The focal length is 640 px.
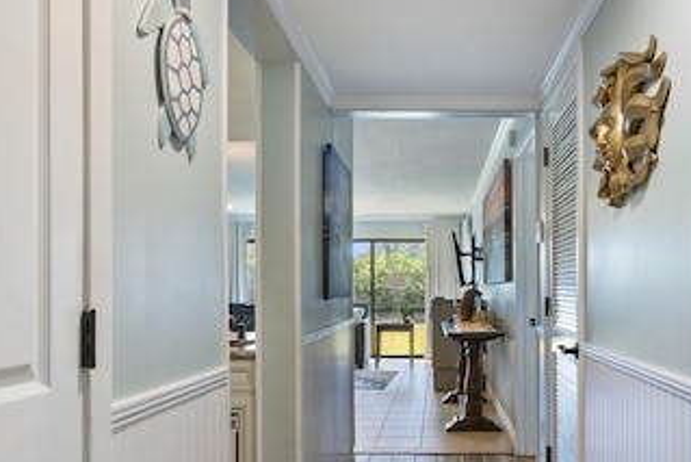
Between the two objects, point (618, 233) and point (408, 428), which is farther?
point (408, 428)

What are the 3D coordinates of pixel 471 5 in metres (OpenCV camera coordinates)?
(0.46, -0.80, 2.37)

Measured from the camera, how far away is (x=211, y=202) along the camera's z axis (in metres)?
1.70

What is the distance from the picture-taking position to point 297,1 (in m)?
2.46

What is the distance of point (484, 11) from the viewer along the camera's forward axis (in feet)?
7.91

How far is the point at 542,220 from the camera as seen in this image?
335 centimetres

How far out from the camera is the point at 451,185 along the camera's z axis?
7.24 metres

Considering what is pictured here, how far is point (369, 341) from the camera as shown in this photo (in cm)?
1053

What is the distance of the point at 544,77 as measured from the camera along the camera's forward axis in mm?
3107

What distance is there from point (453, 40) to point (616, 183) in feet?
3.63

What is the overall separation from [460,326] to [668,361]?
13.4ft

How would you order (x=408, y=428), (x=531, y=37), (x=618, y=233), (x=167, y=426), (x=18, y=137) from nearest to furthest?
1. (x=18, y=137)
2. (x=167, y=426)
3. (x=618, y=233)
4. (x=531, y=37)
5. (x=408, y=428)

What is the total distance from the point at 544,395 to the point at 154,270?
2.55 m

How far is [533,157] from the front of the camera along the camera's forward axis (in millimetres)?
3859

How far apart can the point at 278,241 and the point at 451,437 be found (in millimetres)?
2798

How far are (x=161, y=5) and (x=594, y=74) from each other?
150 centimetres

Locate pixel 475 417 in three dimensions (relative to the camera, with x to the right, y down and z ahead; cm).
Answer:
(108, 154, 506)

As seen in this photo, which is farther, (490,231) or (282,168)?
(490,231)

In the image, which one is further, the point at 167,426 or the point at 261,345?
the point at 261,345

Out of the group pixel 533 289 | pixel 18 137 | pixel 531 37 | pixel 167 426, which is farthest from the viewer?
pixel 533 289

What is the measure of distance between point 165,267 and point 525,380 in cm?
333

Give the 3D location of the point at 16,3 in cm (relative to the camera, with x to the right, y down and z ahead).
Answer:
(-44, -30, 100)

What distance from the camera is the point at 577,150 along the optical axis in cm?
251
